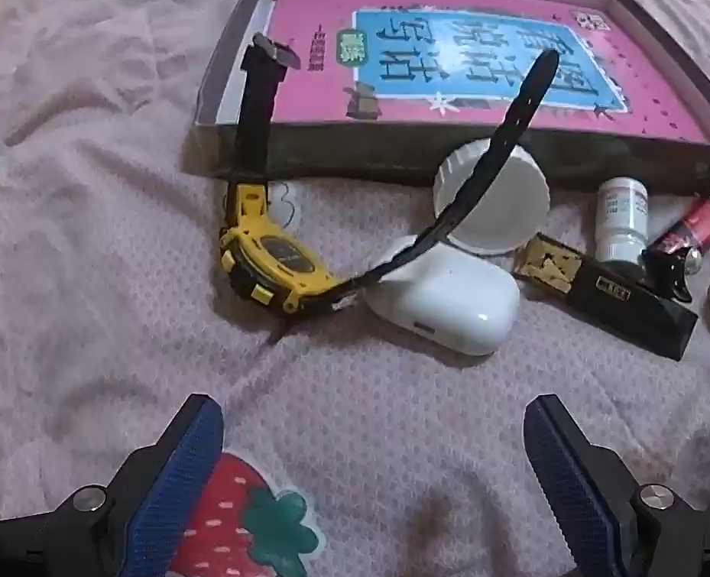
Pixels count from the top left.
Estimate how far from the lens the point at (x=11, y=459) is. Use cm. Tell me briefly.
The estimated depth of the point at (x=11, y=459) from the camera is 15.4 centimeters.
Is the point at (x=220, y=329) less than 9 centimeters from the camera?
no
is the camera less than 10 centimeters away from the point at (x=406, y=188)
no
What's the z-distance of the point at (x=262, y=479) from the camera, in cm? Tell me briefly.
In camera coordinates, the point at (x=262, y=479) has a depth of 15.4 centimeters.
